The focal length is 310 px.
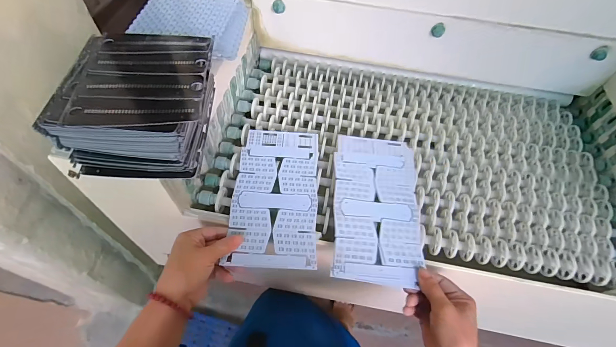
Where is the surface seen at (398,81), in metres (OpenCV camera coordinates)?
(0.197, -0.201, 0.681)

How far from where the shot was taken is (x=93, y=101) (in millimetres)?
341

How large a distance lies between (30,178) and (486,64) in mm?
1063

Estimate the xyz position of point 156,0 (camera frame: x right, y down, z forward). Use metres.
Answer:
(-0.268, -0.305, 0.553)

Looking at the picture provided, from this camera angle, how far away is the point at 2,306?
4.888ft

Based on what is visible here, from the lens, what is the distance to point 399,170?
0.53 m

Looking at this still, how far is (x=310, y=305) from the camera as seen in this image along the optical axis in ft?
2.62

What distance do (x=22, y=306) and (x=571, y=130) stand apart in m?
2.24

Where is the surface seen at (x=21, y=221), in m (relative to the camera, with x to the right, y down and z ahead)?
(-0.594, 0.100, 0.648)

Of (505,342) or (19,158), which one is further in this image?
(505,342)

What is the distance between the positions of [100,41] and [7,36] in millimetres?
316

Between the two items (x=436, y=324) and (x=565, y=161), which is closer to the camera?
(x=436, y=324)

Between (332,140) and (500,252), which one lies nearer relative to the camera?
(500,252)

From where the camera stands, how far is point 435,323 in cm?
38.6

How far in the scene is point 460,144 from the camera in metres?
0.59

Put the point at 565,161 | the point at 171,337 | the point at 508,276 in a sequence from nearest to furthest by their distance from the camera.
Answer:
1. the point at 171,337
2. the point at 508,276
3. the point at 565,161

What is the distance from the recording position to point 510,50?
727 mm

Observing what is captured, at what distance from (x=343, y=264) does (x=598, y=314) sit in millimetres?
653

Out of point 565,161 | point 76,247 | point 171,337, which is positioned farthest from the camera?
point 76,247

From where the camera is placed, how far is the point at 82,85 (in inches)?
13.99

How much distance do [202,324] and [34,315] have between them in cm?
95.2

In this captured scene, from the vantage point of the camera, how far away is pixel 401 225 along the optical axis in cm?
46.8

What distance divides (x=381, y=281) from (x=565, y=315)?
0.60 m
